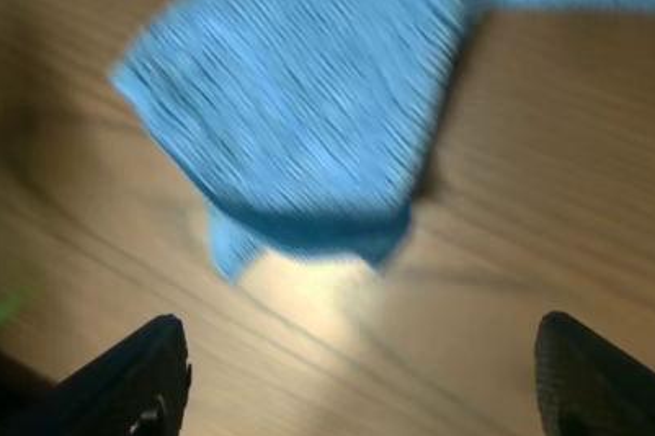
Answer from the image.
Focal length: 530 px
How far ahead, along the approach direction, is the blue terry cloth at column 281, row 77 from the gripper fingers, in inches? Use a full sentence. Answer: The remaining forward travel before the fingers are even with the blue terry cloth at column 281, row 77 is 5.0 inches.
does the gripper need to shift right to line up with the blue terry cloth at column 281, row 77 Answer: Nope
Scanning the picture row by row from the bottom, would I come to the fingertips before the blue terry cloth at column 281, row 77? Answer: Yep.
